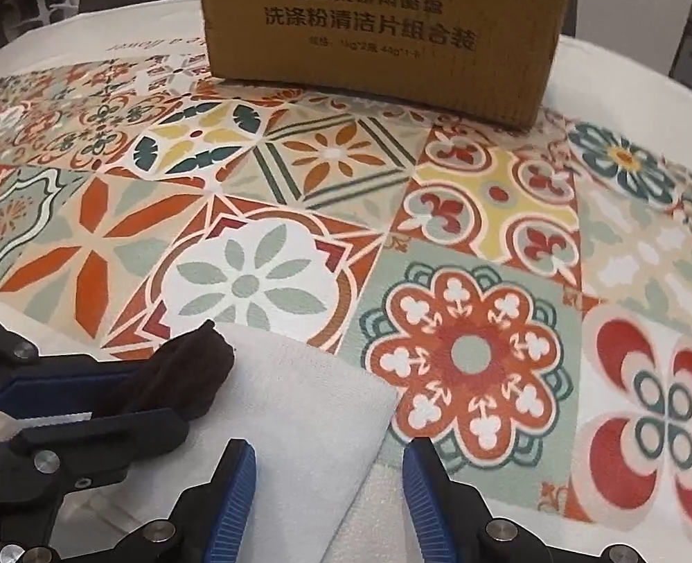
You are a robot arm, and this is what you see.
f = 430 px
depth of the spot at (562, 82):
0.332m
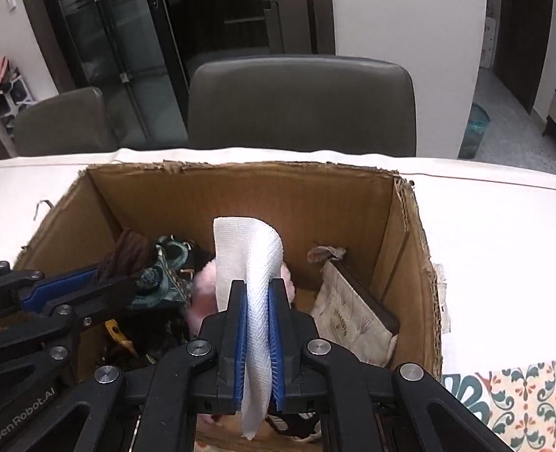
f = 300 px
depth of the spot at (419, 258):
0.130m
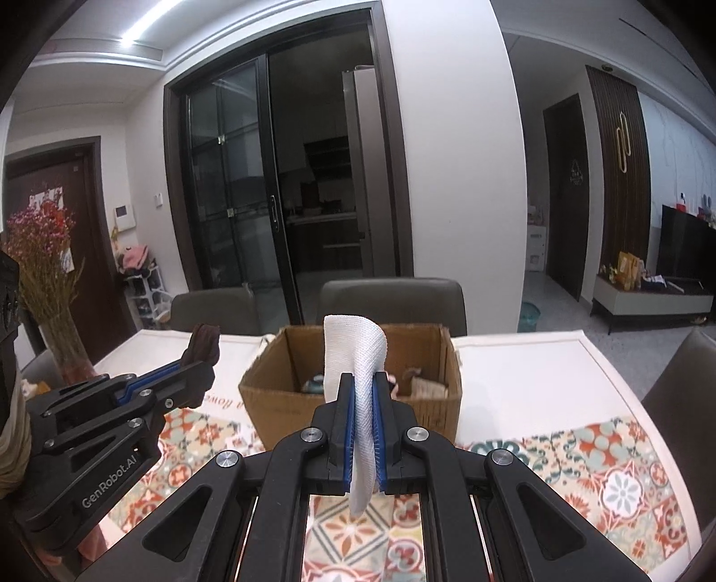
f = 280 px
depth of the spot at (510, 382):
0.435m
